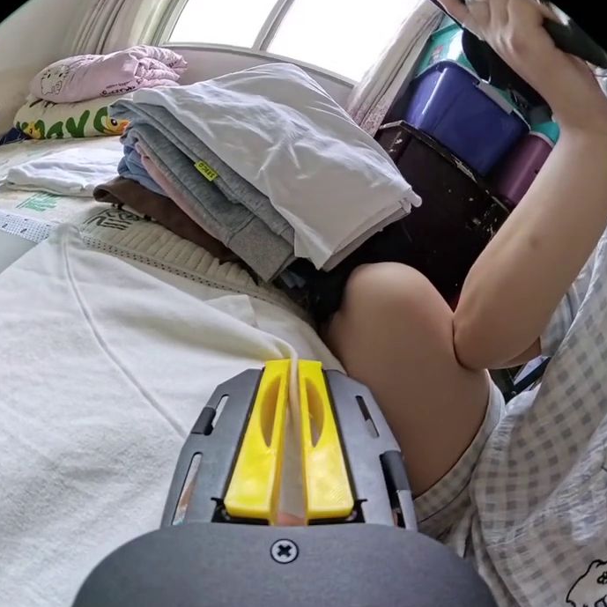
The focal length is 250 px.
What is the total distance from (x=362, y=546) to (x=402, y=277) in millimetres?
272

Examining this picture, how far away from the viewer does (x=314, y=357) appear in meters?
0.242

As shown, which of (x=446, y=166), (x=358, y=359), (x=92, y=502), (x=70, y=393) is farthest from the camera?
(x=446, y=166)

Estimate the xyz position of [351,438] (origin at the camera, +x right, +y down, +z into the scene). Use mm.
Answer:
(16, 44, 73)

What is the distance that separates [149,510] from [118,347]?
0.339 feet

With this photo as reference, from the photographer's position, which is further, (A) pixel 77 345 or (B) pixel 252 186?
(B) pixel 252 186

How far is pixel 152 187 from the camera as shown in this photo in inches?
13.21

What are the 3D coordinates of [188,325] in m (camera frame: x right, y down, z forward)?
(-0.085, 0.014, 0.171)

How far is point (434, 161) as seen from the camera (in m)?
0.836

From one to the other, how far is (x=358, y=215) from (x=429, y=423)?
26.5cm

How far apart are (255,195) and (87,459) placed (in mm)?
294

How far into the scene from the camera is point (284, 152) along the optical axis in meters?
0.291

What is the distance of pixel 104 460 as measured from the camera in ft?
0.263

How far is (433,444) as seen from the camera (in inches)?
8.79

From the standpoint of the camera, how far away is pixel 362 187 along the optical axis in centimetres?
31.9

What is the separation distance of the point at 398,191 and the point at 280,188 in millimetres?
176

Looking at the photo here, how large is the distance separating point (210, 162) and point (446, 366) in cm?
36.0

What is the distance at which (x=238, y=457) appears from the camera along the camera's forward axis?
6.6cm

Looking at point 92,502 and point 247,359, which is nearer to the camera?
point 92,502

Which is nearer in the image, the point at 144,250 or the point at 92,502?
the point at 92,502

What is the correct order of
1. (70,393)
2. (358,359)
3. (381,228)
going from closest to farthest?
(70,393) < (358,359) < (381,228)

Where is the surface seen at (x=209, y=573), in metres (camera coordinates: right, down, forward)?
(-0.020, 0.054, 0.028)

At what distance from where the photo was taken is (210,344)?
0.170m
